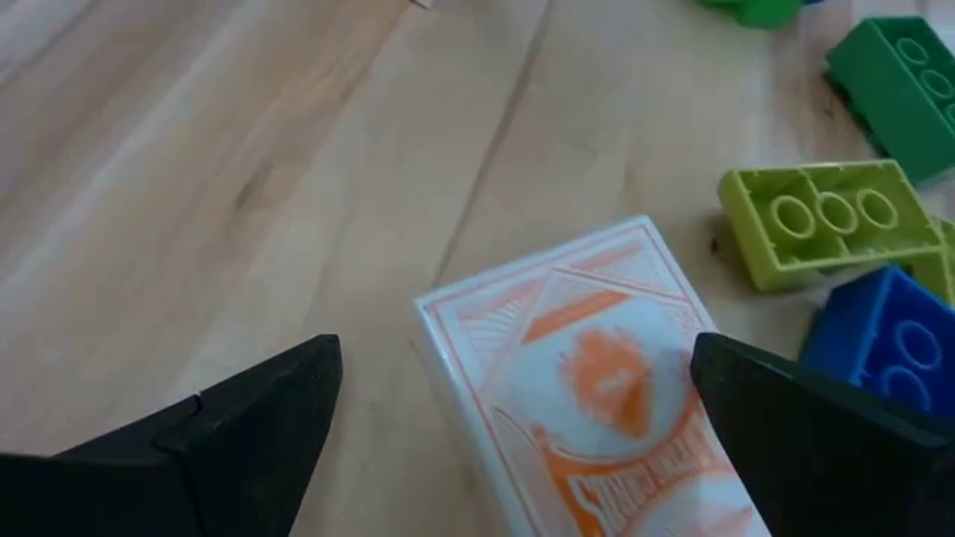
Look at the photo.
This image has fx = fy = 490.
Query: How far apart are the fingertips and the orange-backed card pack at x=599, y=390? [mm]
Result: 18 mm
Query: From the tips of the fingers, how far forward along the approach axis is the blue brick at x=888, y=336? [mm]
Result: 16 mm
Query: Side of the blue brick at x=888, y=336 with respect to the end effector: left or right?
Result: right
